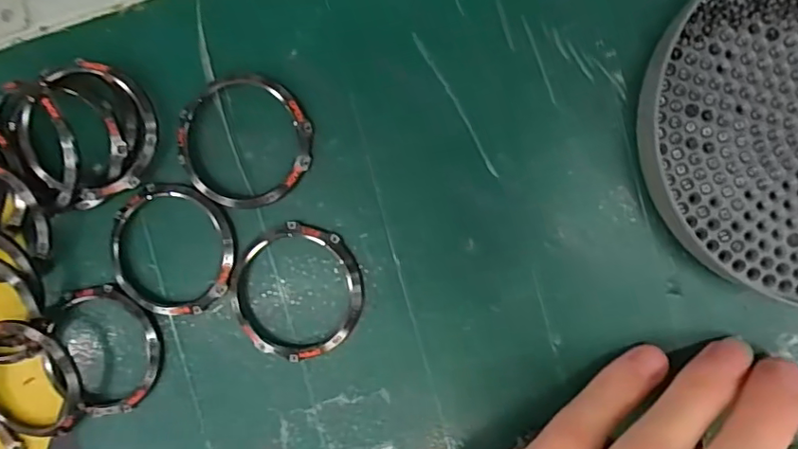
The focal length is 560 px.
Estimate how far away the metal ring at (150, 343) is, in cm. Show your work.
Endpoints: (102, 285), (128, 411)
Real size ≈ 4.7 cm
Size in pixels = √((128 - 102)² + (411 - 285)²) = 129 px
Depth = focal length × real size / size in pixels = 560 × 4.7 / 129 = 20.4 cm
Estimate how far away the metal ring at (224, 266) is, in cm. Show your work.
Endpoints: (172, 183), (172, 316)
Real size ≈ 4.8 cm
Size in pixels = 316 - 183 = 133 px
Depth = focal length × real size / size in pixels = 560 × 4.8 / 133 = 20.2 cm
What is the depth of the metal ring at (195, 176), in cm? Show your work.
Endpoints: (176, 139), (313, 139)
Real size ≈ 4.8 cm
Size in pixels = 313 - 176 = 137 px
Depth = focal length × real size / size in pixels = 560 × 4.8 / 137 = 19.6 cm
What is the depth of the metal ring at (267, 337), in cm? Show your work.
Endpoints: (295, 220), (295, 362)
Real size ≈ 5.0 cm
Size in pixels = 362 - 220 = 142 px
Depth = focal length × real size / size in pixels = 560 × 5.0 / 142 = 19.7 cm
